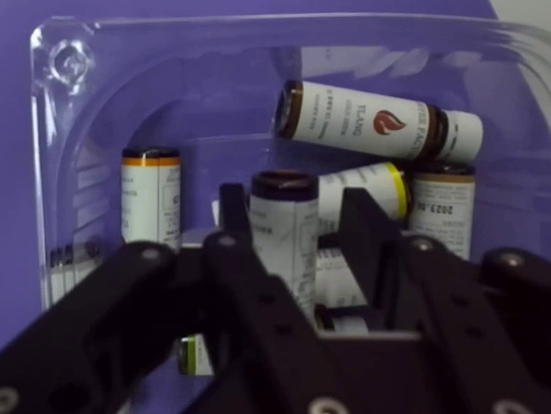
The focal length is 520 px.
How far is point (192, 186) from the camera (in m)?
0.222
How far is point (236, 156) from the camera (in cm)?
22.2
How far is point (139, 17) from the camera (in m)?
0.220
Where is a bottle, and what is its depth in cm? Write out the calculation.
Pixel: (336, 117)
Edges: (276, 106), (481, 143)
Size in pixels = √((481 - 276)² + (143 - 106)²) = 208 px
Actual size ≈ 8.0 cm
Depth = focal length · actual size / size in pixels = 520 · 8.0 / 208 = 20.0 cm
